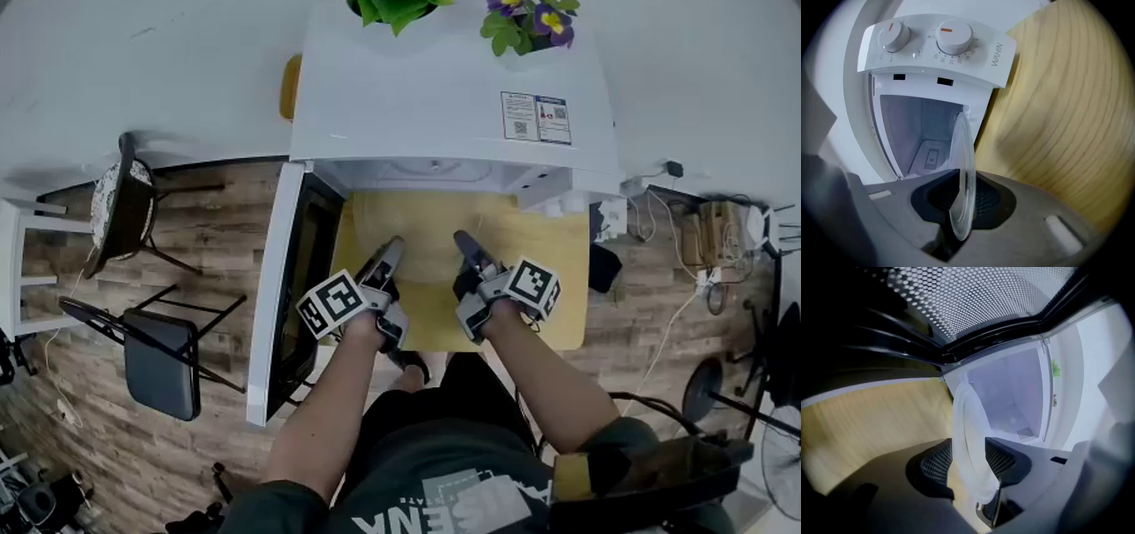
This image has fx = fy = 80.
Is pixel (943, 144) at a shallower depth than pixel (936, 155)?
A) Yes
B) No
B
depth from camera for pixel (951, 83)
A) 23.3cm
B) 12.2cm
B
Is it the case that pixel (975, 108) is closer to the camera than pixel (984, 188)?
A) Yes
B) No
B
How far away from the viewer does pixel (957, 101) sit?
A) 7.4cm
B) 13.8cm
B
